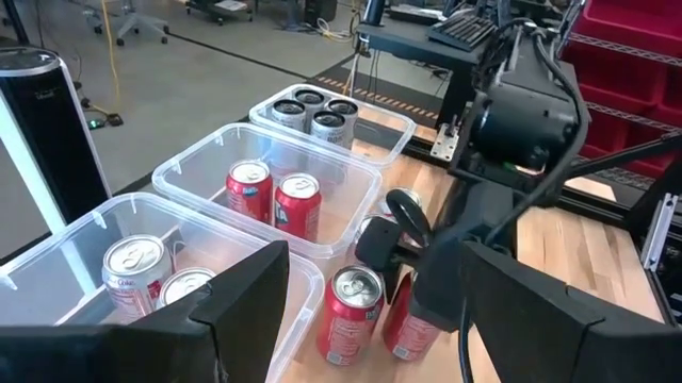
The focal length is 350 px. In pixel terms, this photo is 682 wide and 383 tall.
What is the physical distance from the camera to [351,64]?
3706 mm

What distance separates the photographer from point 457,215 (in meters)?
0.242

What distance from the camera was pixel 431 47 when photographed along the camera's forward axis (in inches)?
43.14

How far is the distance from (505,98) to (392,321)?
27.9cm

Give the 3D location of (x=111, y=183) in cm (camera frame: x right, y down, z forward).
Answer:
(-123.7, -6.0, 181.8)

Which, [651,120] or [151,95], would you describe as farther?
[151,95]

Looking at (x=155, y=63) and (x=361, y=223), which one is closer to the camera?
(x=361, y=223)

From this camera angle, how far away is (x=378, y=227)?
36.4 cm

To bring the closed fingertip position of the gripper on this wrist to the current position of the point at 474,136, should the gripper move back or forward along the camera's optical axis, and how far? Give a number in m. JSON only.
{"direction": "forward", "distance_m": 0.158}

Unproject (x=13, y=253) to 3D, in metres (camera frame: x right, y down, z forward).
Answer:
(-1.345, 0.240, 1.390)

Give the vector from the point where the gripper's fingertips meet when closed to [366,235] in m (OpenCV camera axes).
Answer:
(0.013, 0.024, 0.254)

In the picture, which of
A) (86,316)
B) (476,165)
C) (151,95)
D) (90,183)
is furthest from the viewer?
(151,95)

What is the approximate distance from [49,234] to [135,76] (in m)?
1.808

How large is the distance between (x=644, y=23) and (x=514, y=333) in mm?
2597

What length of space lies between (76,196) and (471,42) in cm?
125.1

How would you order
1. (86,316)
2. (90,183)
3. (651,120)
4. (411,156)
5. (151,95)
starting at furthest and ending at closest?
(151,95) → (651,120) → (90,183) → (411,156) → (86,316)

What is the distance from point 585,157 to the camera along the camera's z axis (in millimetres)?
2280

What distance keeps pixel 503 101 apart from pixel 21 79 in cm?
90.8

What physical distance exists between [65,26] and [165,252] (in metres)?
4.263

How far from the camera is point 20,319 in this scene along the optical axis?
320 mm

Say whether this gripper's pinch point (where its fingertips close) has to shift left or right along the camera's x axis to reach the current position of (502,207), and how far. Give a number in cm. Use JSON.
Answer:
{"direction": "right", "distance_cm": 9.6}

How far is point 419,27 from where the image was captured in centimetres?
124.2

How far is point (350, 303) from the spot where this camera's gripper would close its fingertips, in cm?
25.4

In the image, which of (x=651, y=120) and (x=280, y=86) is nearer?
(x=651, y=120)

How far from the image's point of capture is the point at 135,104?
2.471m

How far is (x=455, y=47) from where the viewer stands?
111.0 centimetres

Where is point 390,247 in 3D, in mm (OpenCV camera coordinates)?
(47, 53, 351)
